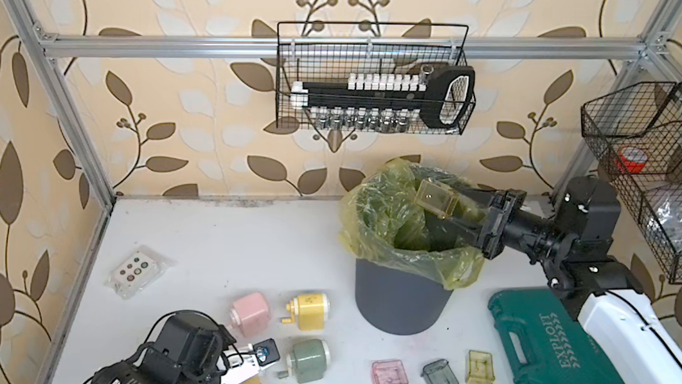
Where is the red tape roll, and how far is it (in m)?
(630, 160), 0.818 m
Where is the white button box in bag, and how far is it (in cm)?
(139, 267), 105.1 cm
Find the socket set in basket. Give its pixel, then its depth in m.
(443, 97), 0.854 m
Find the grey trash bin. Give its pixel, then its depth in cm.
(393, 301), 98.1 cm
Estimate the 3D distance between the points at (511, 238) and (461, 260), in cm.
10.3
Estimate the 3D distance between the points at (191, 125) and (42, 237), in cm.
39.9
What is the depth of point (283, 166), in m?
1.190
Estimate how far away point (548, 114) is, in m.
1.065
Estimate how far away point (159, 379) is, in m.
0.557
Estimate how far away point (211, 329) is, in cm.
58.0
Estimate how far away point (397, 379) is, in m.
0.925
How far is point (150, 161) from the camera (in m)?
1.179
